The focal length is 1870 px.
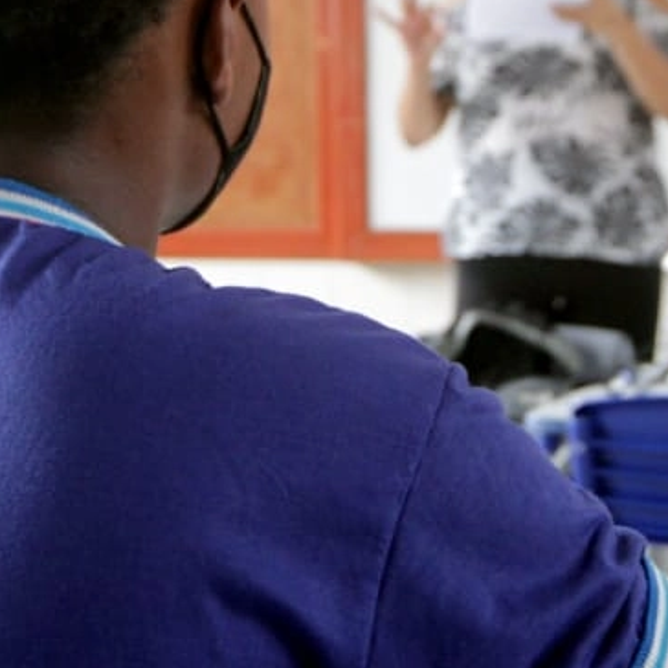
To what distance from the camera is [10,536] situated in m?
0.73

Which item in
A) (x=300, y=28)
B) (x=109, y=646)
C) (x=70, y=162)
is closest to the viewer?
(x=109, y=646)

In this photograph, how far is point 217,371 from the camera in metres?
0.75

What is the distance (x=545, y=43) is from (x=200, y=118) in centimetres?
357

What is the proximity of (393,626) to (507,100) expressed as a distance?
368cm

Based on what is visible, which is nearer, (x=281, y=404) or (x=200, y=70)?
(x=281, y=404)

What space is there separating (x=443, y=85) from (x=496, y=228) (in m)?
0.40

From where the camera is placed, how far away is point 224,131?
3.16ft

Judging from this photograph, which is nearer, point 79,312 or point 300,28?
point 79,312

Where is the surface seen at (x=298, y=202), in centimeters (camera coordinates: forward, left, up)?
(571, 11, 40)

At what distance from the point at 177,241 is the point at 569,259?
284 centimetres

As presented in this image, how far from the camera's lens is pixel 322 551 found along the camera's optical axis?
29.1 inches

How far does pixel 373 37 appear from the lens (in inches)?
218

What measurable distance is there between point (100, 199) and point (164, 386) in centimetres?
18

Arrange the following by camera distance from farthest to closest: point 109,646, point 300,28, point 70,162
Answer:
point 300,28 → point 70,162 → point 109,646

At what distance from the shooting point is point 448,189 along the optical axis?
5486mm

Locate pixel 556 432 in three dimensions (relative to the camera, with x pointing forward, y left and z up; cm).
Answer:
(271, -32, -14)

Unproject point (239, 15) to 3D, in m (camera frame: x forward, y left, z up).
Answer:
(0.93, 0.05, 0.16)

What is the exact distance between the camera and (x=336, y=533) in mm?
738

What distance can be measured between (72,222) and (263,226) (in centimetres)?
490

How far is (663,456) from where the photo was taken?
2489 mm

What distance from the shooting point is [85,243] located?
32.4 inches

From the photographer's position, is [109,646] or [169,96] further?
[169,96]
